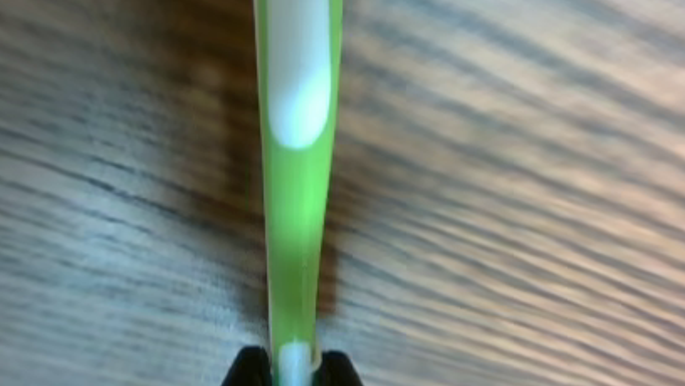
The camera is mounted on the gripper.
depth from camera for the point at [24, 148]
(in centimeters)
8.2 cm
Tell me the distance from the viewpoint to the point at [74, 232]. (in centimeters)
9.0 cm
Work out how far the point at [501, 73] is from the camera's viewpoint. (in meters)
0.084 m
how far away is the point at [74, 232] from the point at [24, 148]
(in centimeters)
1.7 cm
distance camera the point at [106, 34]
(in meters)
0.075 m
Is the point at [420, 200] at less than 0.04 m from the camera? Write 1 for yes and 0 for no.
0
